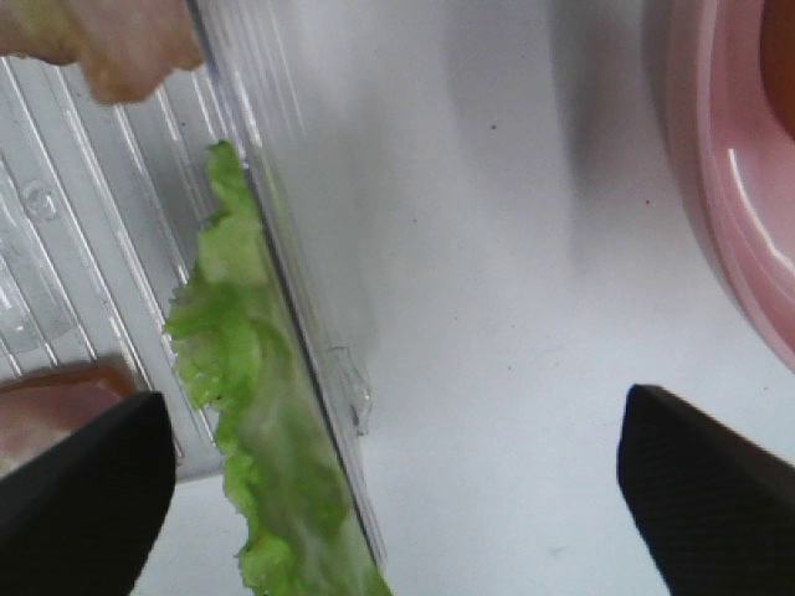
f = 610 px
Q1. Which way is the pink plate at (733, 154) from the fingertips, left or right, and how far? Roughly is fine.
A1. right by 3 in

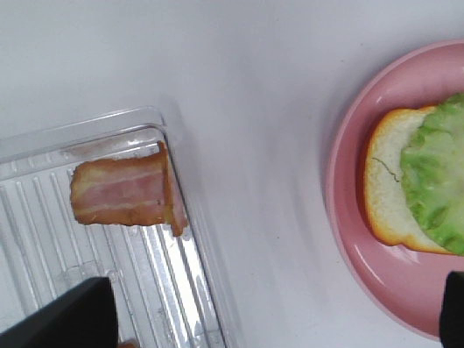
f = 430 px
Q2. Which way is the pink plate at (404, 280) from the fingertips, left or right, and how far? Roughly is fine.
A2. right by 4 in

